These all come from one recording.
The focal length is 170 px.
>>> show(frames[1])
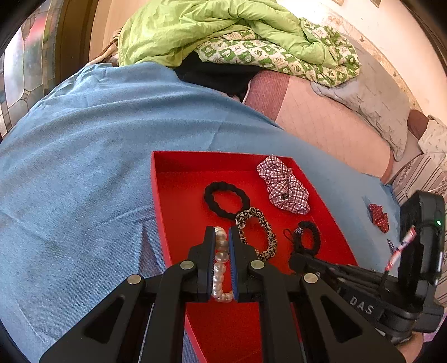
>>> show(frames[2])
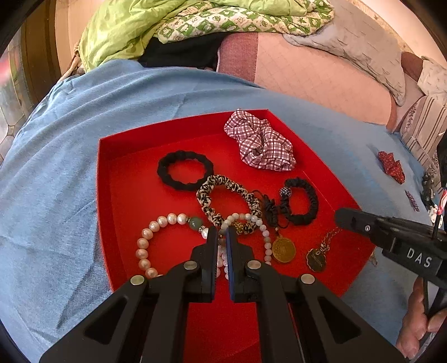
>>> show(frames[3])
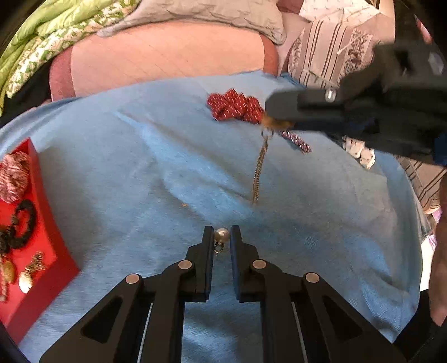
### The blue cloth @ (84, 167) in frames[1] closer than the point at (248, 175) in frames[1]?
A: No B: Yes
B: Yes

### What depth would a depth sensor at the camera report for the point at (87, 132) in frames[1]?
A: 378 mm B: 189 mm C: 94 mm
B: 189 mm

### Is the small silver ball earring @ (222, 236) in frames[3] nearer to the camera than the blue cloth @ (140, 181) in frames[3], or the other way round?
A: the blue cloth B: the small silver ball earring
B: the small silver ball earring

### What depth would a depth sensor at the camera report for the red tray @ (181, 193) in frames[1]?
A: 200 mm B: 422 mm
A: 200 mm

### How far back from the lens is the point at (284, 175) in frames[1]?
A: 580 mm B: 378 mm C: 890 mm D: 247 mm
D: 247 mm

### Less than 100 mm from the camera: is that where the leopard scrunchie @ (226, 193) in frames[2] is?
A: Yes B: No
B: No

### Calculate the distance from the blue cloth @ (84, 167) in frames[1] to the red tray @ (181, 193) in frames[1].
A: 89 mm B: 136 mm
B: 136 mm

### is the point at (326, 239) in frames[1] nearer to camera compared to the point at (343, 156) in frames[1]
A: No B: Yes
B: Yes

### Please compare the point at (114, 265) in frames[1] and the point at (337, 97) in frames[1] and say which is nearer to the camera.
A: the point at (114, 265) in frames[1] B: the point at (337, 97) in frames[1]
A: the point at (114, 265) in frames[1]

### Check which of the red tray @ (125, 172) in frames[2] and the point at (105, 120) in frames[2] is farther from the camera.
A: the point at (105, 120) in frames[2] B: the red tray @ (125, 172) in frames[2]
A: the point at (105, 120) in frames[2]

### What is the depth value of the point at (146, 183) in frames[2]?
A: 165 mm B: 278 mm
A: 165 mm

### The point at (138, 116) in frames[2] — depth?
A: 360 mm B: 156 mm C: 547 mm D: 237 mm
D: 237 mm

